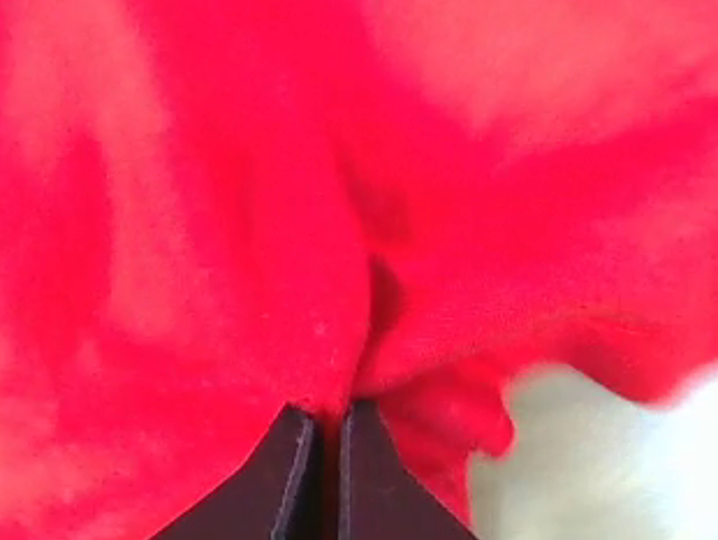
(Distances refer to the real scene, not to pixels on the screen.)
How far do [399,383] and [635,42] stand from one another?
0.243ft

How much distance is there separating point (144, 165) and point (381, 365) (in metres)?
0.057

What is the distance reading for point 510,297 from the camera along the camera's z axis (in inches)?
6.44

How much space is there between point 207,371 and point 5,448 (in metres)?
0.049

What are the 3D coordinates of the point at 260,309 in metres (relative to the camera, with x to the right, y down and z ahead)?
(-0.018, 0.007, 0.170)

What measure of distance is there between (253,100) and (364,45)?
0.023 meters

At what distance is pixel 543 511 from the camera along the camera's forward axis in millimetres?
184

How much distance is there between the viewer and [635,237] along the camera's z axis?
0.161 metres

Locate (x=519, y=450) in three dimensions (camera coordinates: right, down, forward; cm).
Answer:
(3.3, 3.7, 18.4)

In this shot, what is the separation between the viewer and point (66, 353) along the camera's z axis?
181mm

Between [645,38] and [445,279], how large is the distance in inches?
2.16

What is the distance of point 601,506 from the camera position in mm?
182

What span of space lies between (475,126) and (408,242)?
24 millimetres

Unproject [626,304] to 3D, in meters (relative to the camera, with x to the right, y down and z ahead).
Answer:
(0.048, 0.006, 0.162)

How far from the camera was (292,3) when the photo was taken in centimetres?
16.6

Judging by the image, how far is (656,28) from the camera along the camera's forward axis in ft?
0.524

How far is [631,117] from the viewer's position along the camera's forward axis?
16.1 cm

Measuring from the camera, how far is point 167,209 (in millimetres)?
168
